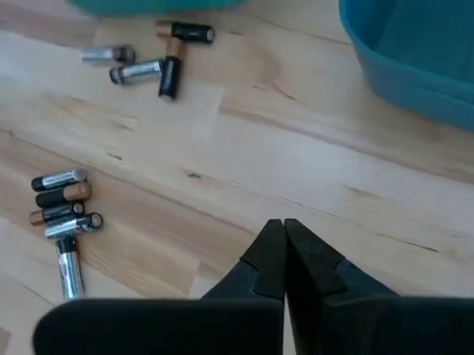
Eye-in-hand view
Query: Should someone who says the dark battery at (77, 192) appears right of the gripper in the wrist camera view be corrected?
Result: yes
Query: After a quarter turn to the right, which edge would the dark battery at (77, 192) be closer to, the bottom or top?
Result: top
